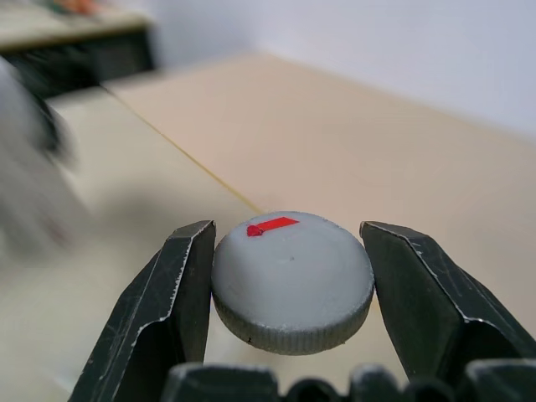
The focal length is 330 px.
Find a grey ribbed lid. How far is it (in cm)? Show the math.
Position in the image: (293, 285)
Edge pixels: (212, 283), (373, 283)
Apparent span = 373 − 212 = 161 px
Physical span ≈ 4.1 cm
Depth = focal length × physical span ÷ apparent span = 330 × 4.1 ÷ 161 = 8.4 cm
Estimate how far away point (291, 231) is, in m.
0.099
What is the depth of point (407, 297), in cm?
7.2
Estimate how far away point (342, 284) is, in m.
0.082
